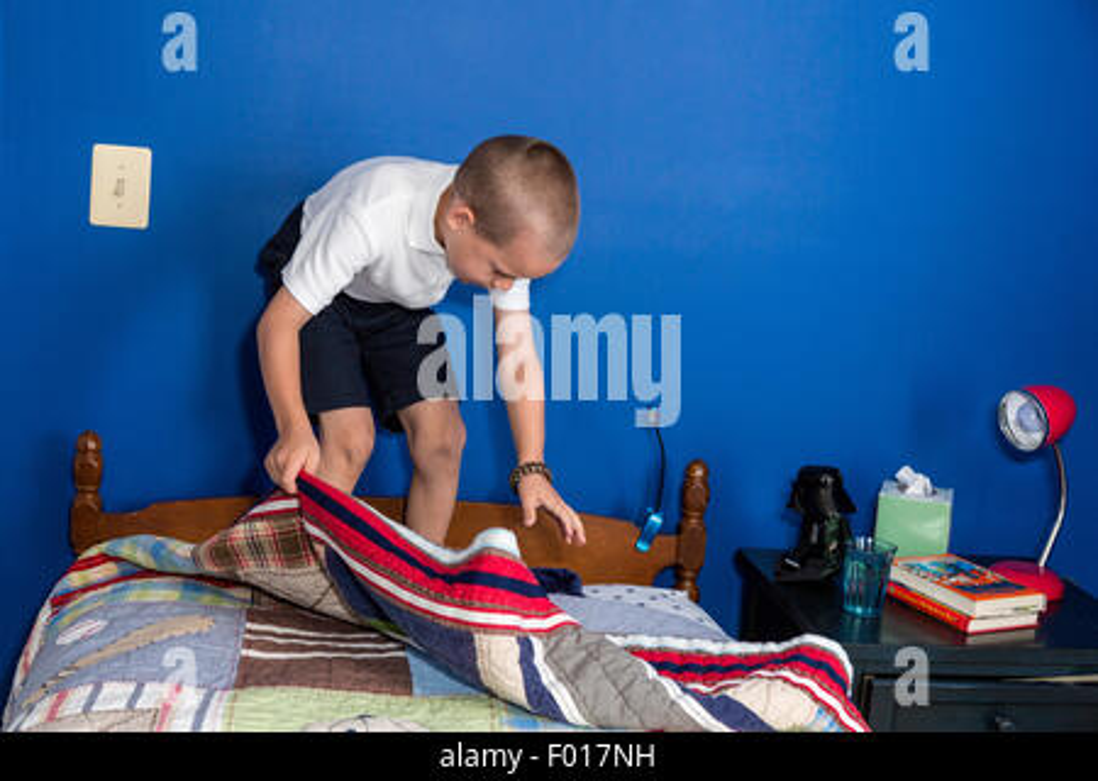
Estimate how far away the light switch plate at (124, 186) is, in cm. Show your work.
Endpoints: (120, 144), (120, 228)
Actual size ≈ 16.3 cm
Apparent size = 228 - 144 = 84 px
Focal length ≈ 950 px
Depth = focal length · actual size / apparent size = 950 · 16.3 / 84 = 184.3 cm
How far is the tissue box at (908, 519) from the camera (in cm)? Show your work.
Endpoints: (874, 519), (952, 519)
Actual size ≈ 16.8 cm
Apparent size = 952 - 874 = 78 px
Depth = focal length · actual size / apparent size = 950 · 16.8 / 78 = 204.6 cm
